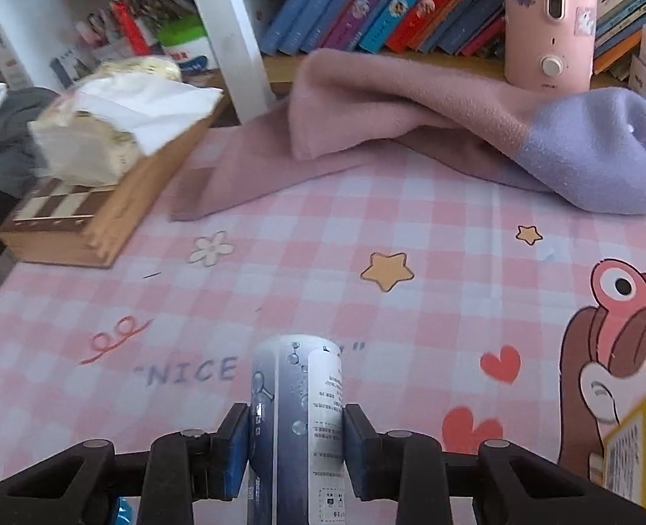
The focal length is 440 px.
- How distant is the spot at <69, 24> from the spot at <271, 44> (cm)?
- That's roughly 43.9 cm.
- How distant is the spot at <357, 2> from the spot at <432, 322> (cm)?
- That's roughly 34.7 cm.
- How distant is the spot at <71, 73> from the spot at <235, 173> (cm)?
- That's roughly 51.0 cm.
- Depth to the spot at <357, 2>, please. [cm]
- Approximately 41.6 cm.
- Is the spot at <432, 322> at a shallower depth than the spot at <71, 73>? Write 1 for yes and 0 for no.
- 1
